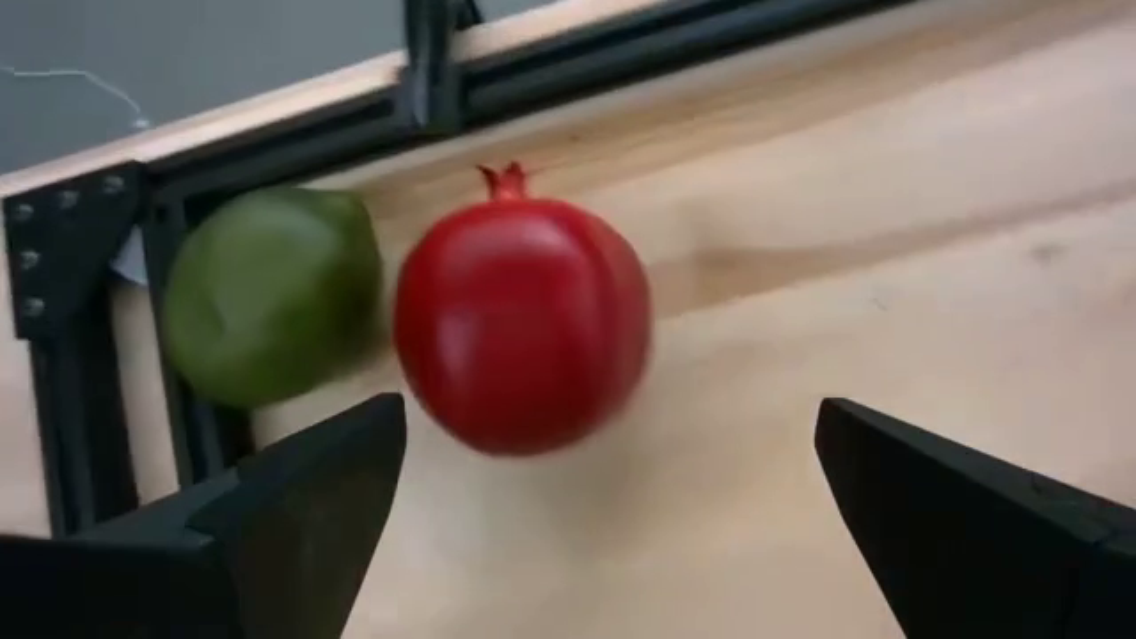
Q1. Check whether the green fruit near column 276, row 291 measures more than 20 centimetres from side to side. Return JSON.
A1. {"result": false}

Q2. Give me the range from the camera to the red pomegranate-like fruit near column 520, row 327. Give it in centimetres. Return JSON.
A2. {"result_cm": 16.1}

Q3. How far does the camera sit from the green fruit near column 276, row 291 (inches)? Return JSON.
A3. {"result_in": 7.5}

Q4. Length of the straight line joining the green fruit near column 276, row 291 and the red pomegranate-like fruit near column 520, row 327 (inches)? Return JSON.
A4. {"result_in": 3.5}

